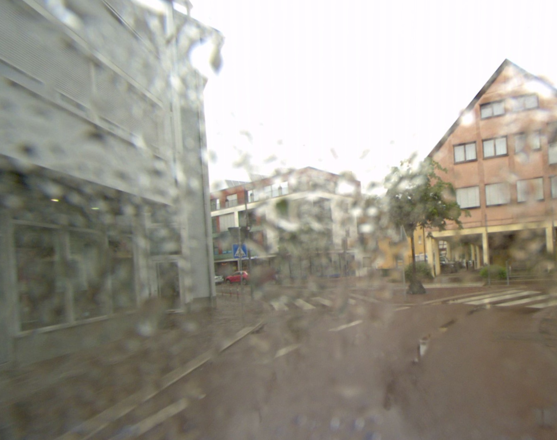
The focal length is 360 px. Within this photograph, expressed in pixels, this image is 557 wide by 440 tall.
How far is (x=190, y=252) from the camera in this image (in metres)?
16.9

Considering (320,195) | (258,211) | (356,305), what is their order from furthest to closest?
(258,211) → (320,195) → (356,305)

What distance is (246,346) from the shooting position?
8.46 meters

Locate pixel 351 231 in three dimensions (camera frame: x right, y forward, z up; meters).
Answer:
(9.18, 44.13, -1.40)

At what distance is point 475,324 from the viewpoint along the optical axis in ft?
26.0

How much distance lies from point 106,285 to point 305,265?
3428 cm

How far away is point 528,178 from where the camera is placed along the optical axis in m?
22.1

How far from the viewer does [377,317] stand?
10.3 metres

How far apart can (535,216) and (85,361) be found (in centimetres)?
2506

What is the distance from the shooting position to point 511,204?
22.5 metres

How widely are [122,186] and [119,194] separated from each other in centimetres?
23

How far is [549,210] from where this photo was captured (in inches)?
829

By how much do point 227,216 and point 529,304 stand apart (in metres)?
43.1

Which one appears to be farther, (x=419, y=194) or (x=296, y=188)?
(x=296, y=188)

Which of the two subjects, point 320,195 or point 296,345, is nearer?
point 296,345

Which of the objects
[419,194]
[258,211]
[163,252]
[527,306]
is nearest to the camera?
[527,306]

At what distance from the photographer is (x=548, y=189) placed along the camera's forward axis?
835 inches

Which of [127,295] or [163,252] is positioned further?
[163,252]

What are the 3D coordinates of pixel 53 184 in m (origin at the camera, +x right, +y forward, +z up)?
(-3.84, 7.53, 0.54)

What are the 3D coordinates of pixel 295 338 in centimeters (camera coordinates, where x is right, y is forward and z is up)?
(45, 867, -289)

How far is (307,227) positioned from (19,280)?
31522 millimetres

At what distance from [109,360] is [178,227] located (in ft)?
25.7

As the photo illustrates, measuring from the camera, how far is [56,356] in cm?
775
